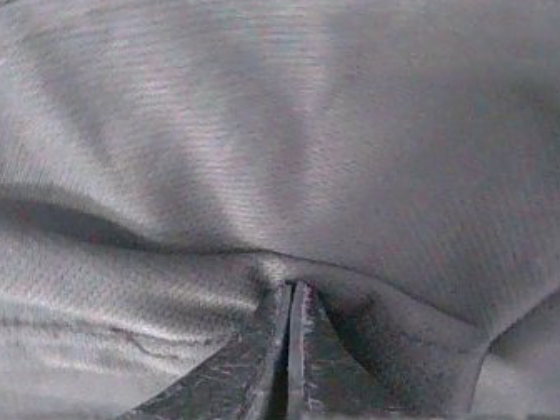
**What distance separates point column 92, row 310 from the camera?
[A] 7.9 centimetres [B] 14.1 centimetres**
[B]

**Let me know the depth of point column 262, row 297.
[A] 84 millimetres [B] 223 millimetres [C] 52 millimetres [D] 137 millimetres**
[D]

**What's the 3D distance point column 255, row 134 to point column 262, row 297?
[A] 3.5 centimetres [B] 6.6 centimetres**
[A]

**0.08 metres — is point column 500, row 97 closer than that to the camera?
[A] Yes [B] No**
[B]

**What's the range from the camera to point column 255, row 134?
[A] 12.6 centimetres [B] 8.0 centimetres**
[A]

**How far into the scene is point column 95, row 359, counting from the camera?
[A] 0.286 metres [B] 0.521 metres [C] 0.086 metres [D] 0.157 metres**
[D]

